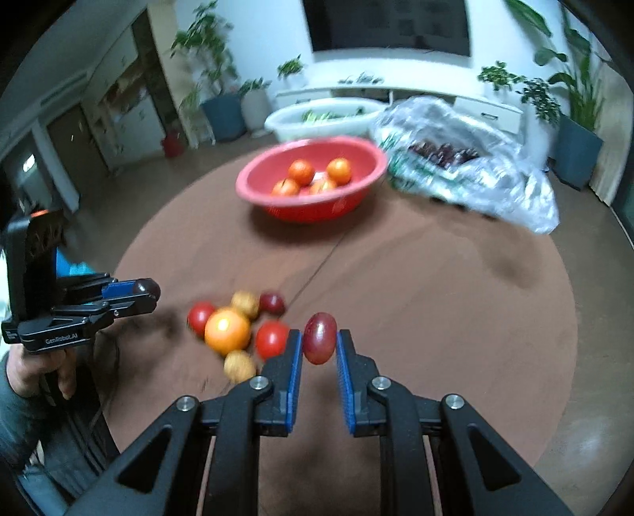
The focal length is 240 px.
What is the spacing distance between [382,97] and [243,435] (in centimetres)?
228.6

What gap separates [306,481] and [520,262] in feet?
0.978

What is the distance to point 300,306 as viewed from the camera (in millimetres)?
219

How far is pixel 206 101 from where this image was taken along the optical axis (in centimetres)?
183.2

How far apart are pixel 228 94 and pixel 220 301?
248.7cm

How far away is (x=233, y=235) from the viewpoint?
0.305m

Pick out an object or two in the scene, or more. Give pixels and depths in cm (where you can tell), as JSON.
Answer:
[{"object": "red oval fruit", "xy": [321, 343], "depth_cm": 11.9}, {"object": "crumpled clear plastic bag", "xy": [467, 159]}]

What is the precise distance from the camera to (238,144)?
208.3 centimetres

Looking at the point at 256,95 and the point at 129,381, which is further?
the point at 256,95

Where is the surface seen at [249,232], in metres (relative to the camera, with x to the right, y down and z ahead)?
(-0.090, -0.057, 0.304)

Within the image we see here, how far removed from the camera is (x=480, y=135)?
25.4cm

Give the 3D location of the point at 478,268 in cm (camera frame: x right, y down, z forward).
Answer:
(16.7, -0.8, 21.2)

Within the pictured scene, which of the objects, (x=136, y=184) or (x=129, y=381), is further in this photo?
(x=136, y=184)

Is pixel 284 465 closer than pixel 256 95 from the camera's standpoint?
Yes

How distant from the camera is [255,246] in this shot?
0.282 meters

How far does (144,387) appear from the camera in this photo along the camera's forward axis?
179 millimetres

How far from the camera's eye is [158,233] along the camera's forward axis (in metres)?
0.355

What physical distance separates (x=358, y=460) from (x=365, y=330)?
0.104 metres
